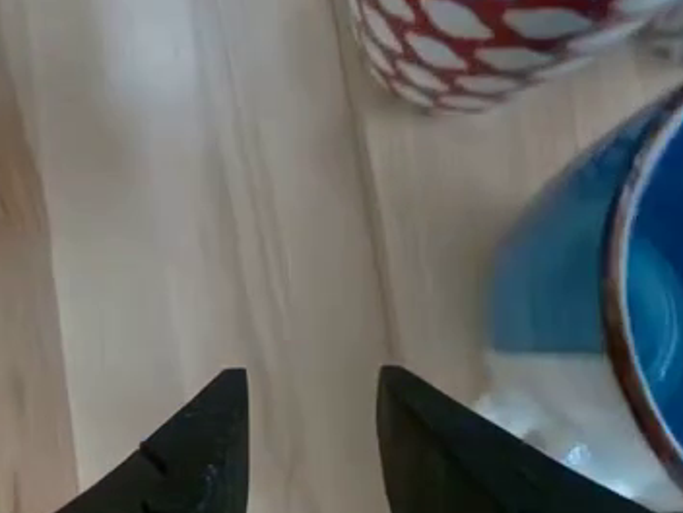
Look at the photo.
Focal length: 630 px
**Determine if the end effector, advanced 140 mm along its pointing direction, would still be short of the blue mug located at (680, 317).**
Nope

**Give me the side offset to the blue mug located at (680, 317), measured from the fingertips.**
Right 11.5 cm

